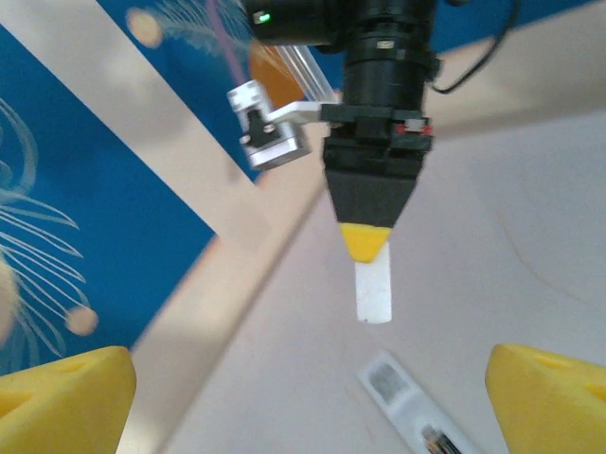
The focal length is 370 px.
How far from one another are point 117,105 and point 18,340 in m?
0.34

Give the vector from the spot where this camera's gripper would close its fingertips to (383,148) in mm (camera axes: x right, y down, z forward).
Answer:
(47, -82, 132)

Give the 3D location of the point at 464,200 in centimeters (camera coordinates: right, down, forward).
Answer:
(24.2, -3.8, 55.7)

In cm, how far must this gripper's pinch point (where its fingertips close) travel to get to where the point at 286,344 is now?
49.1

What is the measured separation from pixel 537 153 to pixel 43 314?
28.15 inches

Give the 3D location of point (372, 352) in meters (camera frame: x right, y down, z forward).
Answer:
(0.087, 0.160, 0.470)

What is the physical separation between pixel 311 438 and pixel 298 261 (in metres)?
0.31

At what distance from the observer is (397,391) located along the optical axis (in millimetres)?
418

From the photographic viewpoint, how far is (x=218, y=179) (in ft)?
2.17

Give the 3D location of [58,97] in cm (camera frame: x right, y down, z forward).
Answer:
(-32.6, -17.1, 49.0)

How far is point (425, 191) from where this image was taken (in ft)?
2.03

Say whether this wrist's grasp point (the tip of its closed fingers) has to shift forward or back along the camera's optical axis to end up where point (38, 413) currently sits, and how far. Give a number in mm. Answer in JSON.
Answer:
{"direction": "back", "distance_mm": 30}

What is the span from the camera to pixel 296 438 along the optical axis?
448 mm

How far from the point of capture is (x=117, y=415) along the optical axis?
87 millimetres

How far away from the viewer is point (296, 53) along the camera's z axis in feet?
2.49

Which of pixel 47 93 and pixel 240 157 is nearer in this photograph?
pixel 47 93

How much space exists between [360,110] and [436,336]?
1.061 feet

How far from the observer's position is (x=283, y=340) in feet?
1.88

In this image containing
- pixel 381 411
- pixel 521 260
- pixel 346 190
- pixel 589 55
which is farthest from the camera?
pixel 589 55

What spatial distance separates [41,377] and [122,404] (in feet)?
0.07

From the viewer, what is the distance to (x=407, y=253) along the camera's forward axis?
54.9 centimetres

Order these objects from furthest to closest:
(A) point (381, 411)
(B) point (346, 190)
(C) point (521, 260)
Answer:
1. (C) point (521, 260)
2. (A) point (381, 411)
3. (B) point (346, 190)

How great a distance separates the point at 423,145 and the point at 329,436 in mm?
362

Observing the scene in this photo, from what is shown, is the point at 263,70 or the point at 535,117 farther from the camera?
the point at 263,70

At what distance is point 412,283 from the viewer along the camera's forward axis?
508 millimetres

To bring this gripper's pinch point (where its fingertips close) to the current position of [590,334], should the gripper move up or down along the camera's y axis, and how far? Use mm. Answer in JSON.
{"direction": "down", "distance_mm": 68}

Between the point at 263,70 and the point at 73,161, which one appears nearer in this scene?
the point at 73,161
